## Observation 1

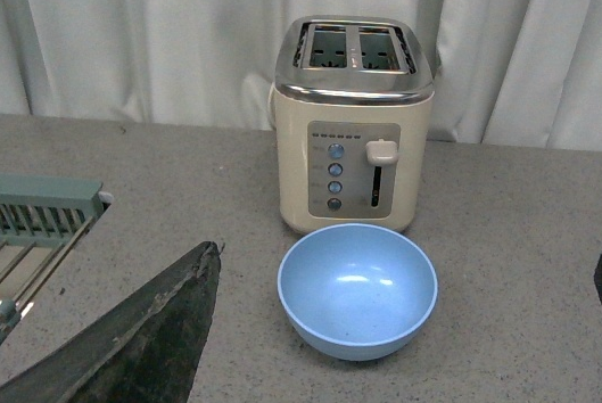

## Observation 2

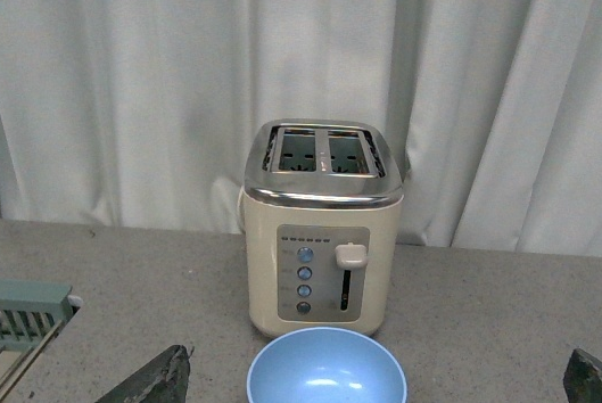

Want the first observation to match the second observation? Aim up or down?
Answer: Up
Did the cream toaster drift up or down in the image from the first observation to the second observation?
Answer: Down
